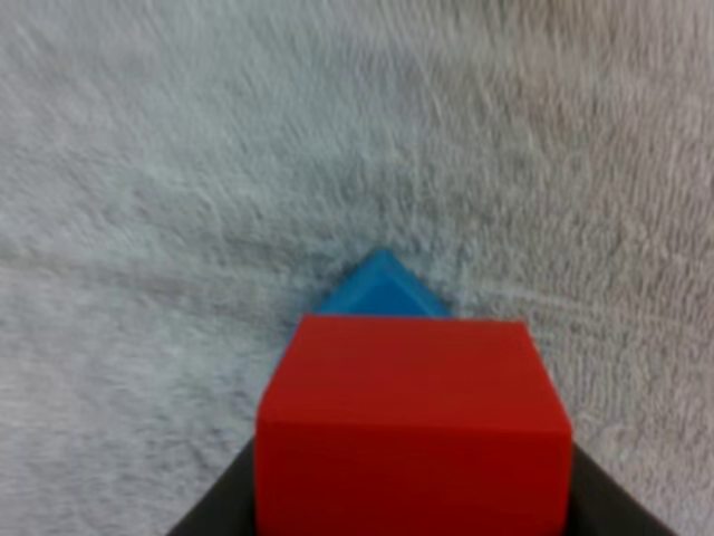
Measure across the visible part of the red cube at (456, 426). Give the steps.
Physical size: about 3.7 cm
Edge pixels: (257, 426), (570, 426)
Apparent size = 570 - 257 = 313 px
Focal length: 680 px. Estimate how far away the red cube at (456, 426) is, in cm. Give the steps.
Distance = focal length * physical size / apparent size = 680 * 3.7 / 313 = 8.0 cm
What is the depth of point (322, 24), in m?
0.179
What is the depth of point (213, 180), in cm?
18.9
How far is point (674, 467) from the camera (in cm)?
21.2
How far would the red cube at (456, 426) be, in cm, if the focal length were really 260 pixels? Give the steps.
Distance = focal length * physical size / apparent size = 260 * 3.7 / 313 = 3.1 cm
